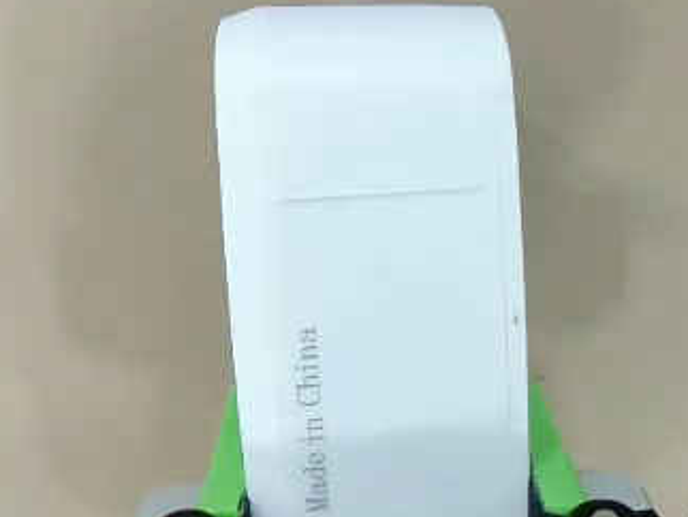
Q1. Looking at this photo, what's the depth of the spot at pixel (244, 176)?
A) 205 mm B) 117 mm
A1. B

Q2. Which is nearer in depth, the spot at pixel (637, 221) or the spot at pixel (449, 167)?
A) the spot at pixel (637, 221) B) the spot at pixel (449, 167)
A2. B

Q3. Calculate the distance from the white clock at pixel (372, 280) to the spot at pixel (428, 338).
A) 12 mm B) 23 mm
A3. A

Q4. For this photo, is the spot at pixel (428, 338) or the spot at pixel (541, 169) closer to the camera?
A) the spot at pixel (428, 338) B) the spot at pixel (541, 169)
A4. A

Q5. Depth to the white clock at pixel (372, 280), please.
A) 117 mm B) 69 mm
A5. A

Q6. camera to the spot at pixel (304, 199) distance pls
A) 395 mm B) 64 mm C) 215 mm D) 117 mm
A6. D

